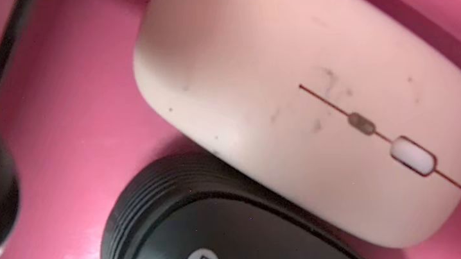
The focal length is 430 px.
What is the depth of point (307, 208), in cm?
13.0
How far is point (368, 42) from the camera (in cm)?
11.9
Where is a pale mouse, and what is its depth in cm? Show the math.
Pixel: (273, 65)
Endpoints: (253, 179), (367, 2)
Apparent size = √((367 − 253)² + (179 − 2)²) = 211 px
Actual size ≈ 5.6 cm
Depth = focal length × actual size / apparent size = 430 × 5.6 / 211 = 11.4 cm
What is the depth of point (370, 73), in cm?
12.0
